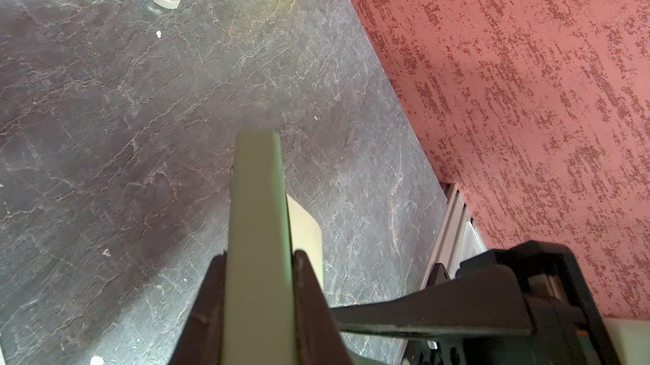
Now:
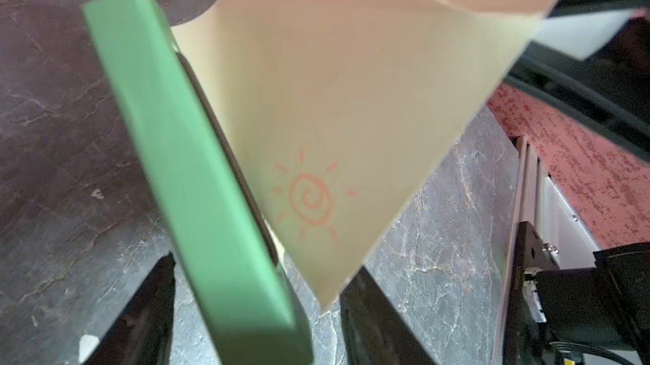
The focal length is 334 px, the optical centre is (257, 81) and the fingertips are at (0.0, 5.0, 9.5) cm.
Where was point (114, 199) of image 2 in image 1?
[118, 256]
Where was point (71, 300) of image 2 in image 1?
[86, 332]
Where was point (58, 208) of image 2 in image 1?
[79, 265]
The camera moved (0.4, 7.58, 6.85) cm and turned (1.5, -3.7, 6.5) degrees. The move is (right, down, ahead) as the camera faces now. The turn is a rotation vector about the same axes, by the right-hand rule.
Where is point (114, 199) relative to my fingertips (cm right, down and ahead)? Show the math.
Same point in image 1: (118, 256)
Lens distortion: small, but non-square pixels can throw off triangulation
Depth ≈ 17.2 cm
Right of the camera ≈ -7.3 cm
Down from the camera ≈ 5.7 cm
From the fingertips = (right, down, depth) − fingertips = (-7.3, 5.7, 17.2) − (0.0, 5.0, 9.5) = (-7.3, 0.7, 7.7) cm
Between the fingers? no
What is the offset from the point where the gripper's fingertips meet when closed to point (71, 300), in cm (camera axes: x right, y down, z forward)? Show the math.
Same point in image 1: (86, 332)
Lens distortion: small
Corrected for the turn = (86, 332) rotated by (-1.5, 3.7, -6.5) degrees = (139, 355)
Disparity in x = 139 − 71 = 68 px
Pixels from centre = 139 − 257 = -118 px
Depth = (focal length × move right − pixels from centre × move ahead) ÷ disparity = (334 × 0.4 − (-118) × 6.85) ÷ 68 = (133.6 − (-808.3)) ÷ 68 = 941.9 ÷ 68 = 13.9 cm
Right of the camera ≈ -7.7 cm
Down from the camera ≈ 8.6 cm
From the fingertips = (right, down, depth) − fingertips = (-7.7, 8.6, 13.9) − (0.0, 5.0, 9.5) = (-7.7, 3.6, 4.4) cm
Between the fingers? no
